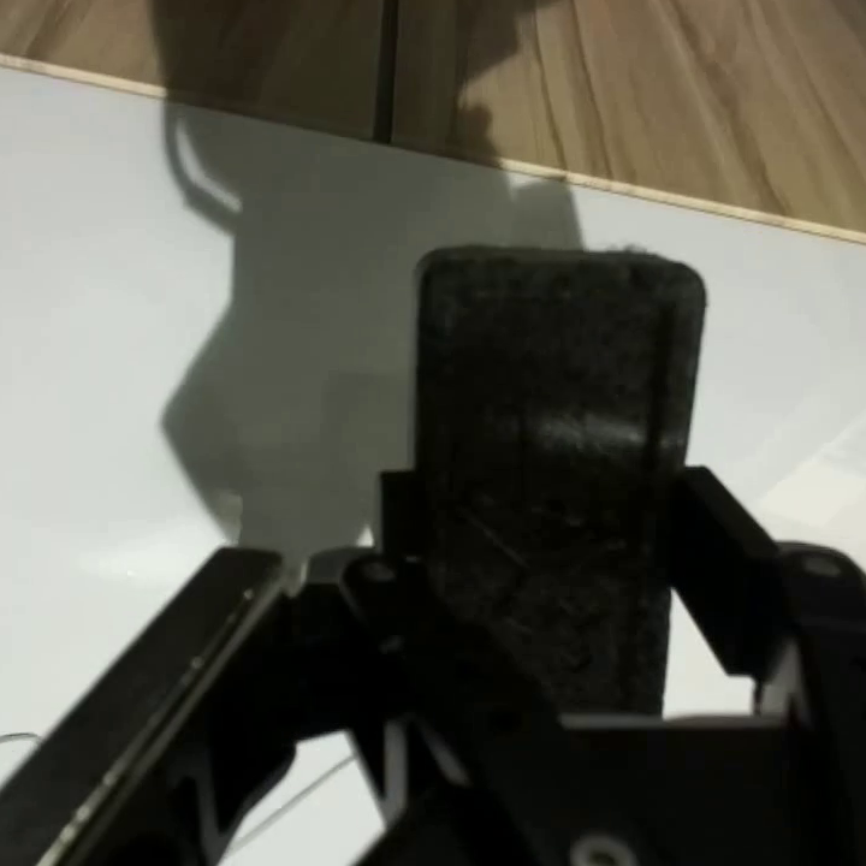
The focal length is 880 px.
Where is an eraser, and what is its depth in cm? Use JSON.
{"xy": [558, 374], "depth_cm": 16.2}
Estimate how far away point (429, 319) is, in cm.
16.2
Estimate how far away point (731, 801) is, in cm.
8.5
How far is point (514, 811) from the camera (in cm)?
7.3
